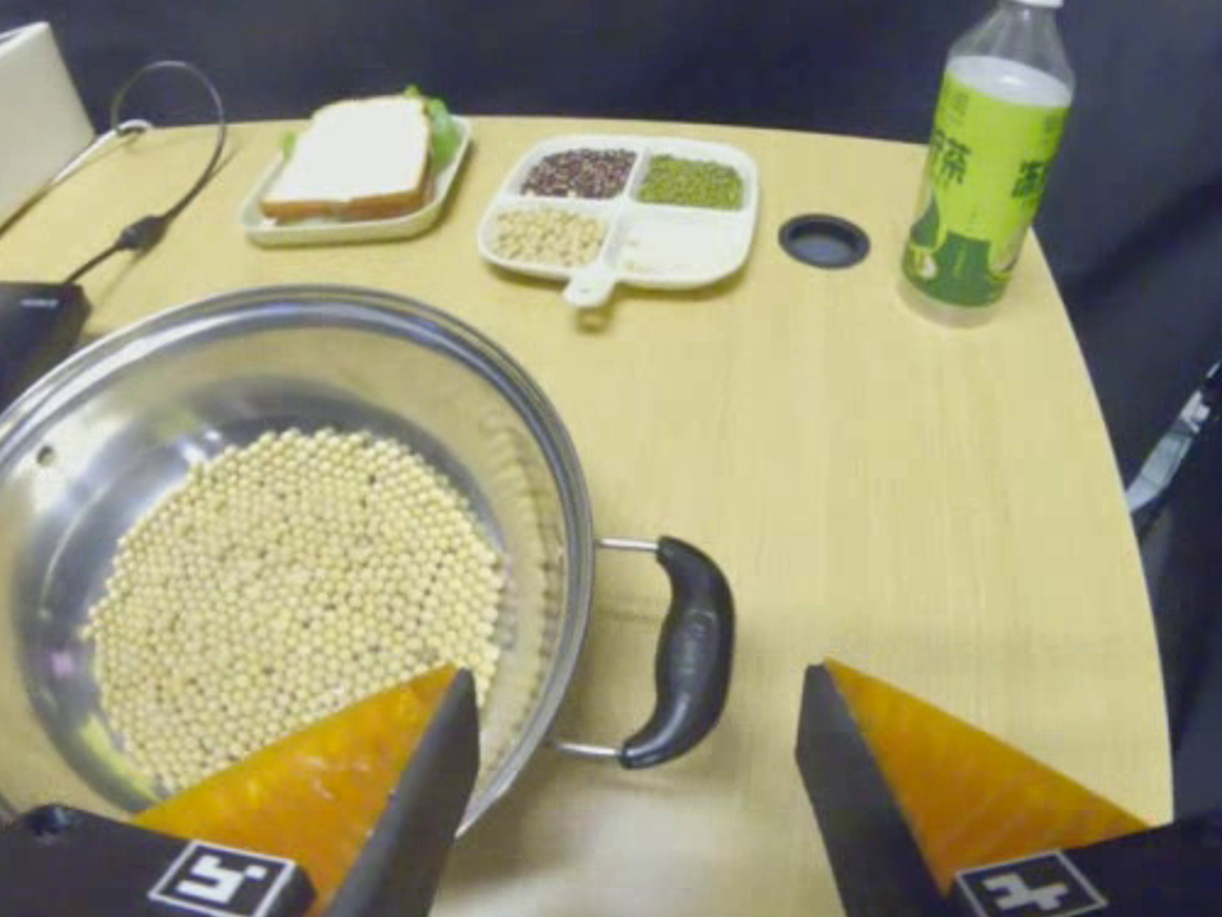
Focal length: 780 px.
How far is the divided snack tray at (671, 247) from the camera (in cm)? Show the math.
Physical size ≈ 17.0 cm
Edges: (481, 221), (757, 221)
Size in the image = 757 − 481 = 276 px
Distance from the camera = focal length × physical size / size in the image = 780 × 17.0 / 276 = 48.0 cm
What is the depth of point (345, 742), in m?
0.107
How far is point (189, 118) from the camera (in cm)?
71.8
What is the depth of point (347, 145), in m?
0.499
